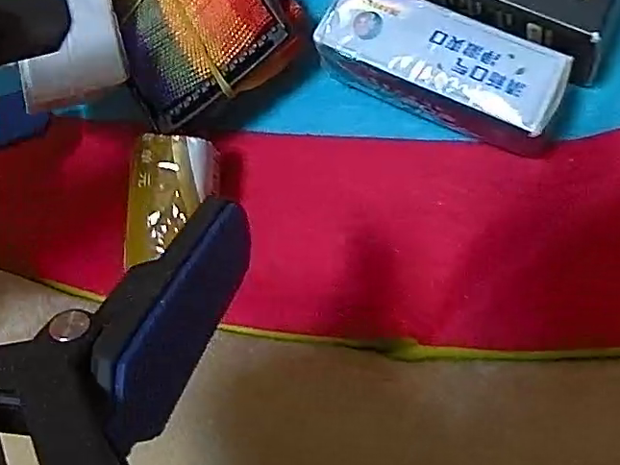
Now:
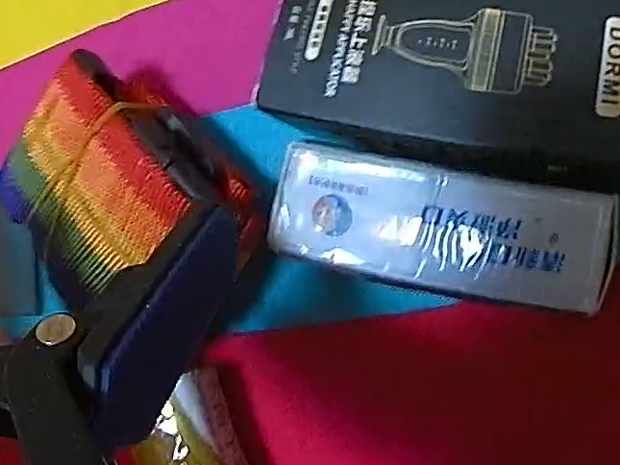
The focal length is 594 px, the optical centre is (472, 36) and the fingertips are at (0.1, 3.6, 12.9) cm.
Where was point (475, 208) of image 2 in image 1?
[470, 39]
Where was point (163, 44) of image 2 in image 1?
out of view
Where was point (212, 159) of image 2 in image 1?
out of view
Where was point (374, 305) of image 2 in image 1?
[365, 128]
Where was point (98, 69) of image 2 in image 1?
out of view
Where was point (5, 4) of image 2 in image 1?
out of view
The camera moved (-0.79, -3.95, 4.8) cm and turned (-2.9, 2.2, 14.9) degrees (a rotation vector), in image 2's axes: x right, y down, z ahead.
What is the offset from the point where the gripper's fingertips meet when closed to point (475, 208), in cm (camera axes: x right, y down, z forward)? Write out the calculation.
Match in image 1: (470, 39)
Lens distortion: small
Without the rotation = (470, 39) rotated by (2.9, -2.2, -14.9) degrees = (444, 13)
Parallax in y = 13 − 208 = -195 px
Pixels from centre = 13 − 36 = -23 px
Depth = (focal length × move down − pixels from centre × move ahead) / parallax = (594 × (-3.95) − (-23) × 4.8) / (-195) = (-2346.3 − (-110.4)) / (-195) = -2235.9 / (-195) = 11.5 cm
Right of the camera = (x − centre x) × depth / focal length = (475 − 472) × 11.5 / 594 = 0.1 cm
Down from the camera = (y − centre y) × depth / focal length = (208 − 36) × 11.5 / 594 = 3.3 cm
From the fingertips = (right, down, depth) − fingertips = (0.1, 3.3, 11.5) − (0.1, 3.6, 12.9) = (0.0, -0.3, -1.4) cm
Between the fingers? yes
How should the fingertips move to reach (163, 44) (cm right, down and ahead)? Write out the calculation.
Match in image 1: out of view, so can't triangulate
Depth ≈ 17.3 cm
Right of the camera ≈ -9.9 cm
Down from the camera ≈ 0.2 cm
From the fingertips = (right, down, depth) − fingertips = (-9.9, 0.2, 17.3) − (0.1, 3.6, 12.9) = (-10.0, -3.4, 4.4) cm
Between the fingers? no
